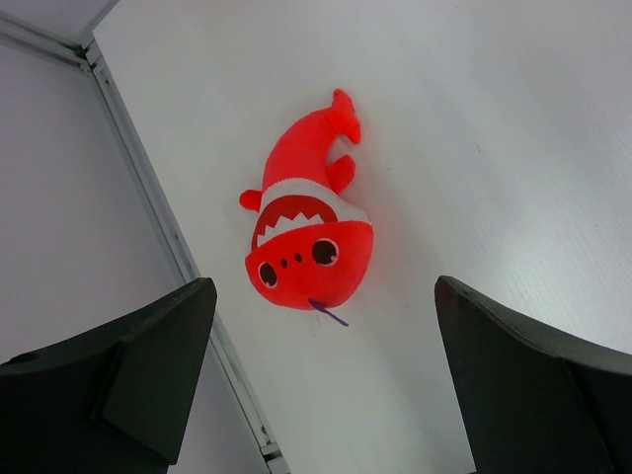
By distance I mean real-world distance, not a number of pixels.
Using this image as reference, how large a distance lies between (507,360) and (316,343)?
35.5cm

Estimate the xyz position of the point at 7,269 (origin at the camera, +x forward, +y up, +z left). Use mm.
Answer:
(381, -31, 314)

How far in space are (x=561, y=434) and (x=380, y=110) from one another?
0.362 meters

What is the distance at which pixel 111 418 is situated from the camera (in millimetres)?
79

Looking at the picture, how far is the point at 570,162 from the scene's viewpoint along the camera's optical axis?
0.329m

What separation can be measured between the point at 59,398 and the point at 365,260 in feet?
0.975

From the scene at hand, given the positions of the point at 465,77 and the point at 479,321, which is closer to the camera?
the point at 479,321

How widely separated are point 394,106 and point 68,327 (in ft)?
1.340

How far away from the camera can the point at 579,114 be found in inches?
12.81

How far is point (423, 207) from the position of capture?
0.379m

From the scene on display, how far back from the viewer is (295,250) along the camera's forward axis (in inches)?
12.60

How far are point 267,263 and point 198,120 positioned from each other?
0.813ft

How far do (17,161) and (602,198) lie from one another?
60.5 cm

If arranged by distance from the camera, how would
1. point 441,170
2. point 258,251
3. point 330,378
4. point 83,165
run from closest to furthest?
point 258,251 < point 441,170 < point 330,378 < point 83,165

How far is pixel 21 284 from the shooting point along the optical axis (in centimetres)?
38.5

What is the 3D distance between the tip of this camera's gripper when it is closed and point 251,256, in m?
0.210

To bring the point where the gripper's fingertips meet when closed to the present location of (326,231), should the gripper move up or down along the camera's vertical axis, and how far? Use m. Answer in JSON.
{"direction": "up", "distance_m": 0.024}

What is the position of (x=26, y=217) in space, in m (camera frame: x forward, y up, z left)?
(0.421, 0.022, 0.326)

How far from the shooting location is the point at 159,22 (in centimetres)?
49.9

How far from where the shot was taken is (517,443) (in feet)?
0.281

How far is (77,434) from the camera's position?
69 mm

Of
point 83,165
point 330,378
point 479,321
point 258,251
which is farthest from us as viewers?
point 83,165

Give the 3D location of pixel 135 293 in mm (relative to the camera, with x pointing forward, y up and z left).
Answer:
(492, -72, 238)

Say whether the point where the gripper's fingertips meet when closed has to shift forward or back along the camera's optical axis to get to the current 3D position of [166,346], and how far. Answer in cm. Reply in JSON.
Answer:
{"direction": "back", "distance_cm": 4.4}

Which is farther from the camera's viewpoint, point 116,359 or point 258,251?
point 258,251

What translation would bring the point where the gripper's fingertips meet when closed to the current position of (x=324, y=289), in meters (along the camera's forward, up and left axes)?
(0.177, -0.025, -0.002)

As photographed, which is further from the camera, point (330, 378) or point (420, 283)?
point (330, 378)
